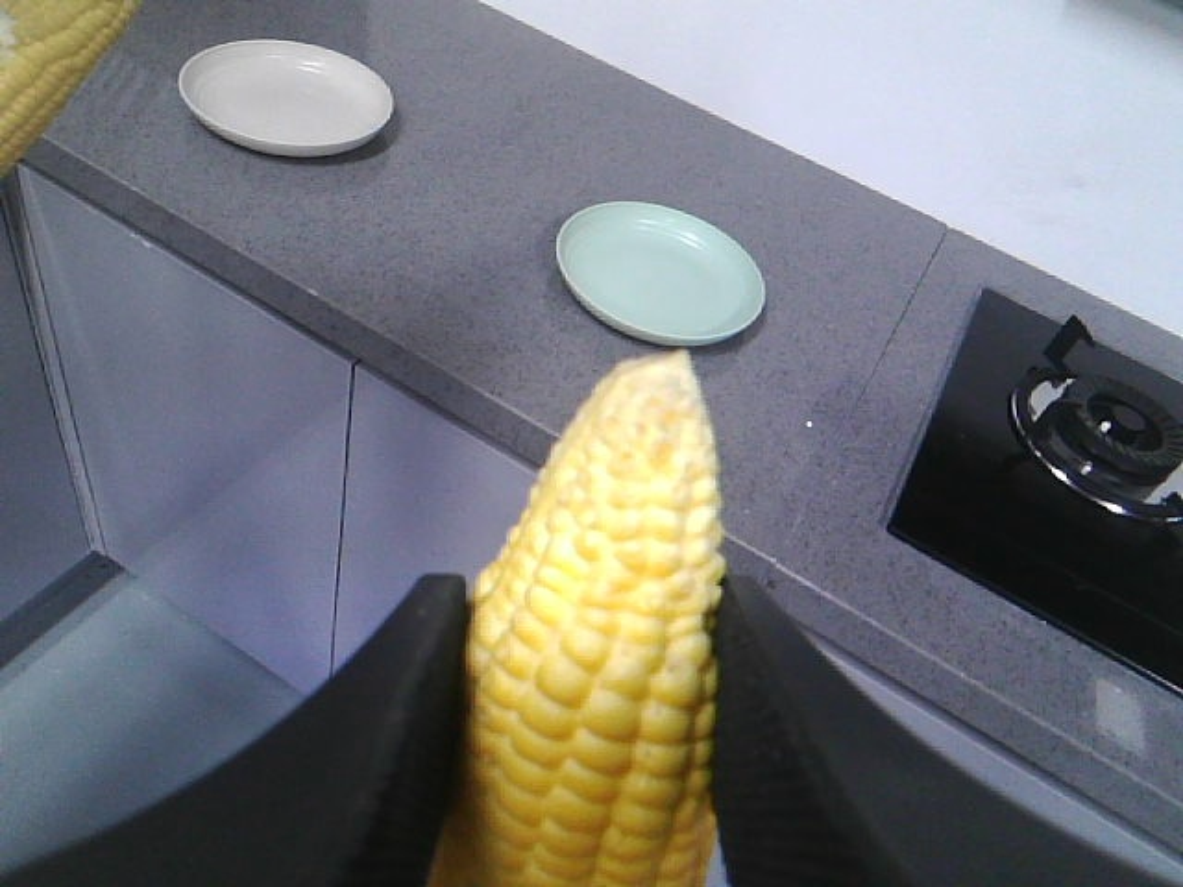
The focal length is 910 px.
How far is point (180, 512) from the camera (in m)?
1.115
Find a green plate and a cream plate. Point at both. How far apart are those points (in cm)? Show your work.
Green plate: pixel (651, 268), depth: about 85.8 cm
Cream plate: pixel (278, 97), depth: about 91.0 cm
Gap across the image: about 40.8 cm
Depth gap = 91.0 - 85.8 = 5.2 cm
Straight-line distance = sqrt(gap across the image^2 + depth gap^2) = sqrt(40.8^2 + 5.2^2) = 41.1 cm
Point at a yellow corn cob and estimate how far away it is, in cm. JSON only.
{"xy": [585, 786], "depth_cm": 10.8}
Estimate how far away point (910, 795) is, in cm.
7.0
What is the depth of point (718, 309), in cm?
83.6
